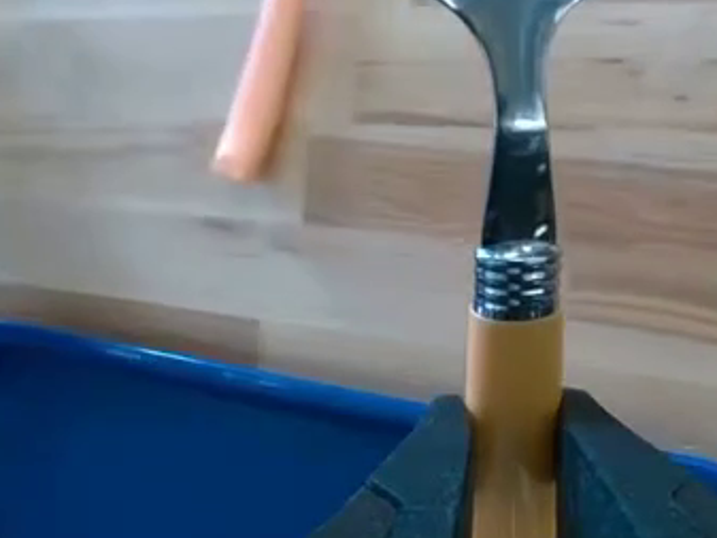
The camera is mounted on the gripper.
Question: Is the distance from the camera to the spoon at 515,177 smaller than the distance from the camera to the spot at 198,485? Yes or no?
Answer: Yes.

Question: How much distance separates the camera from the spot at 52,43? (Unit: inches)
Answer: Its depth is about 14.7 inches.

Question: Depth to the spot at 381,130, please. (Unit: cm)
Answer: The depth is 29.2 centimetres.

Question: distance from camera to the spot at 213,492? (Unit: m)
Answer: Roughly 0.336 metres from the viewpoint.

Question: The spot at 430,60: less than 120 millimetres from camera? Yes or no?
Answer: No.

